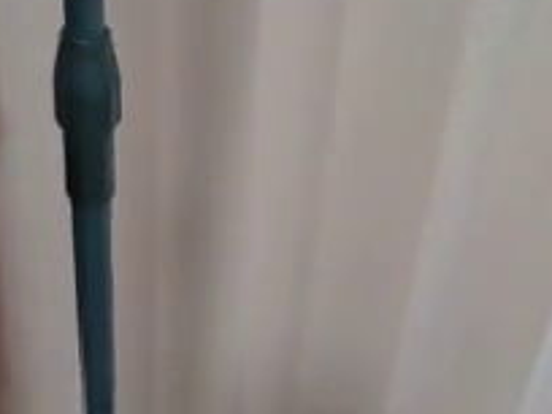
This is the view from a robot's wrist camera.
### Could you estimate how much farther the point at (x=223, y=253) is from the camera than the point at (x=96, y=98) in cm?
35.3 centimetres.

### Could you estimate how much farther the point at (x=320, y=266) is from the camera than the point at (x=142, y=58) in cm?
22.6 centimetres.

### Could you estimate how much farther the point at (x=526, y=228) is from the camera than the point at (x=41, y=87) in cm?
31.2 centimetres.

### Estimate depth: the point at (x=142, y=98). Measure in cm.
74.7 centimetres.

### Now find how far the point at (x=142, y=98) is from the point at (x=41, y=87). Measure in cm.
8.7 centimetres.

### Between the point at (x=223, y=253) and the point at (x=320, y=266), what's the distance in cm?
11.7 centimetres.

